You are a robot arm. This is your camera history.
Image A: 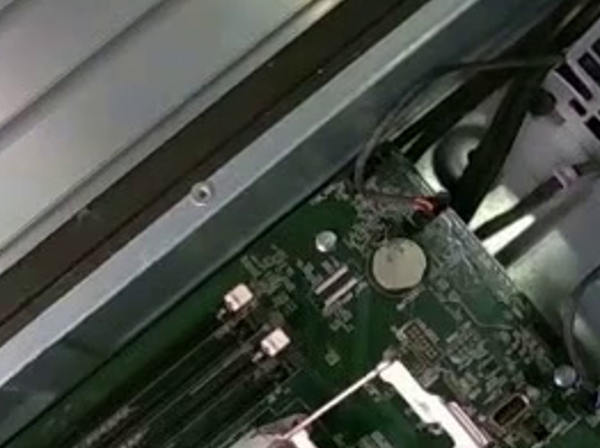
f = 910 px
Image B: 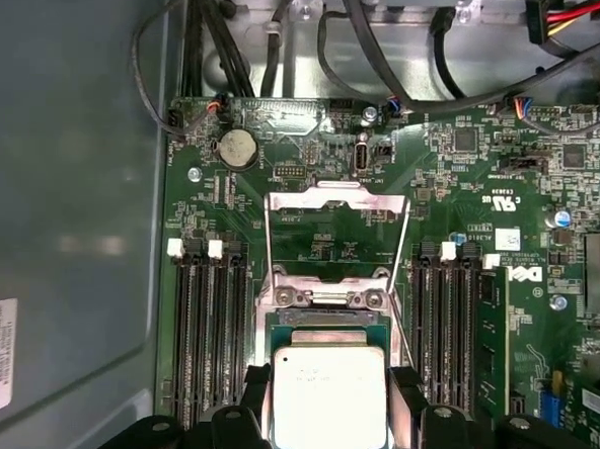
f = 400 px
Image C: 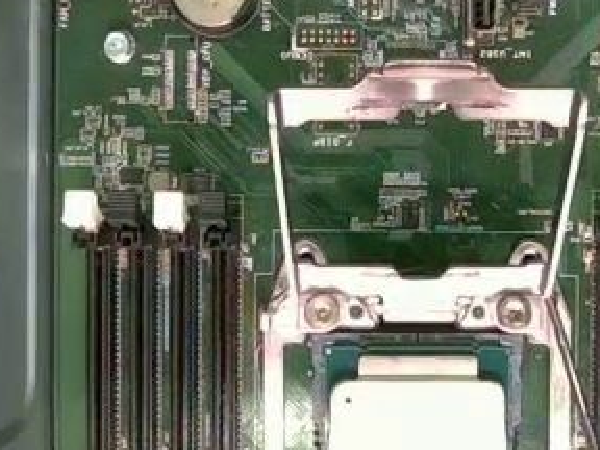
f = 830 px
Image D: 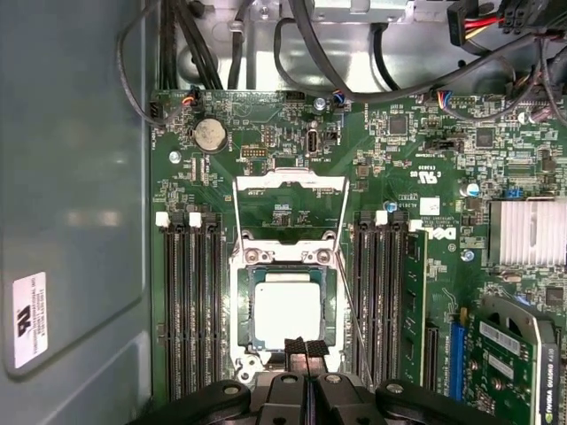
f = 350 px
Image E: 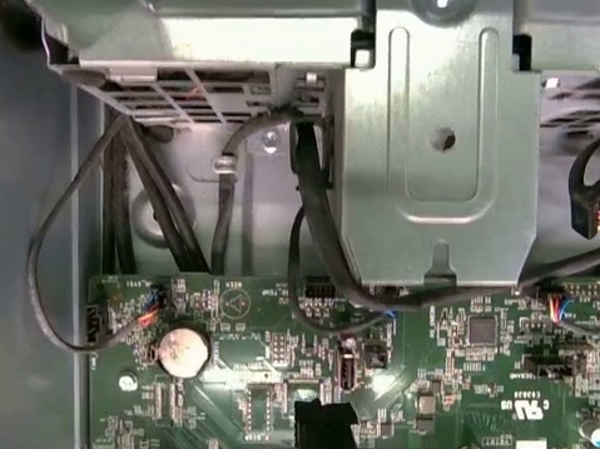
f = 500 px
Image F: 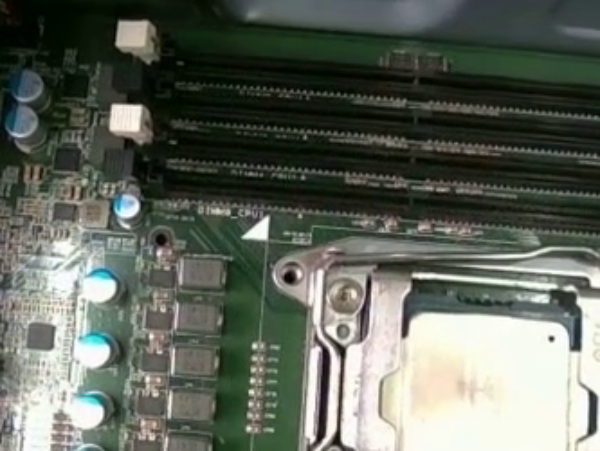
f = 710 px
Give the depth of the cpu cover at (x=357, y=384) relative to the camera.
About 16.4 centimetres
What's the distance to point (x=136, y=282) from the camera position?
About 16.9 centimetres
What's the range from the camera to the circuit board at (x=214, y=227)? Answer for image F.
About 17.4 centimetres
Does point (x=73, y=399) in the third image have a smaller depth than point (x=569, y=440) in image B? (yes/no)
No
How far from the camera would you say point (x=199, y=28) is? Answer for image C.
About 20.3 centimetres
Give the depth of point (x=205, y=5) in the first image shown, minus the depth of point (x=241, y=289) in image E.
17.9 centimetres
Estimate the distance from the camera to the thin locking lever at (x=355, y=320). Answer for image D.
About 23.1 centimetres
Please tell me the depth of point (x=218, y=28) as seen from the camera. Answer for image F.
About 18.3 centimetres
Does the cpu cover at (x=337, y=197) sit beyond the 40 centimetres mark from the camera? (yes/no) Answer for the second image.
No
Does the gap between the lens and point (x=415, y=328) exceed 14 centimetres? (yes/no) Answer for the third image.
Yes
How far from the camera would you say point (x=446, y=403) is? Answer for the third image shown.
About 19.5 centimetres
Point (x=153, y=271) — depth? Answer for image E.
About 21.9 centimetres
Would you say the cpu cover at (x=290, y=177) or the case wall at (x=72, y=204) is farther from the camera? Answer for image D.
The cpu cover
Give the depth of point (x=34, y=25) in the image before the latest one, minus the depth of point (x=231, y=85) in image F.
-3.8 centimetres
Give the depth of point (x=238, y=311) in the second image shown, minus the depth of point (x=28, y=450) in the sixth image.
5.2 centimetres
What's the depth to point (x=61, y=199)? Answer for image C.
About 21.3 centimetres
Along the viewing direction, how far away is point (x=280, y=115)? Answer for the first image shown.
About 19.7 centimetres
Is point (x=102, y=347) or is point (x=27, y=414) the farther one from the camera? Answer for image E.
Point (x=102, y=347)
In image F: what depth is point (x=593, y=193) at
About 18.3 centimetres
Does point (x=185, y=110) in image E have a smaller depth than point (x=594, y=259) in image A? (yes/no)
Yes
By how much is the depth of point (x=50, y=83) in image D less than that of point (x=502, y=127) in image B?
8.2 centimetres
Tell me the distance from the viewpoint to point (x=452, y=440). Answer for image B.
About 9.2 centimetres
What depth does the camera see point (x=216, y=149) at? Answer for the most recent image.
About 17.6 centimetres
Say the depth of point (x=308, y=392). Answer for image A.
About 33.3 centimetres
